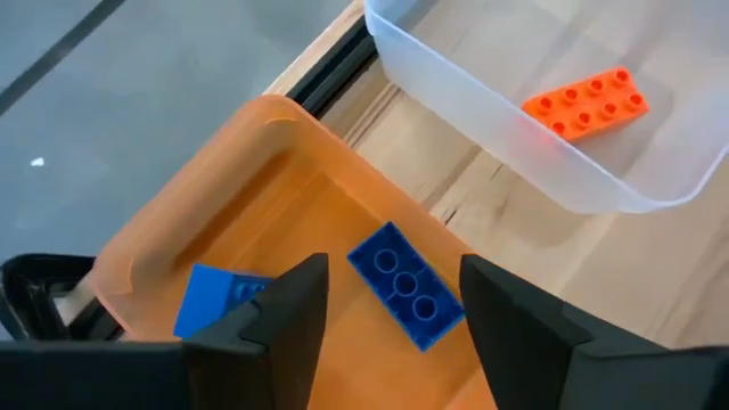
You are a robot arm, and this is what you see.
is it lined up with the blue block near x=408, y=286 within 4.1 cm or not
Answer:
no
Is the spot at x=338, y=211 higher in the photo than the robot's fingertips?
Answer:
Yes.
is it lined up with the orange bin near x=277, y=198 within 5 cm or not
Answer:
no
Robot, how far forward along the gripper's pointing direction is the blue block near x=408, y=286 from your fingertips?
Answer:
Around 7.9 cm forward.
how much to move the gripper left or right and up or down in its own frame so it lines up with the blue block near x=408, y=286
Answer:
You'd move 1.2 cm right and 5.4 cm down.
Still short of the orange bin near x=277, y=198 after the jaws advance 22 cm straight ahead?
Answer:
no
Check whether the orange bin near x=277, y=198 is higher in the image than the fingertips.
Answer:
Yes.
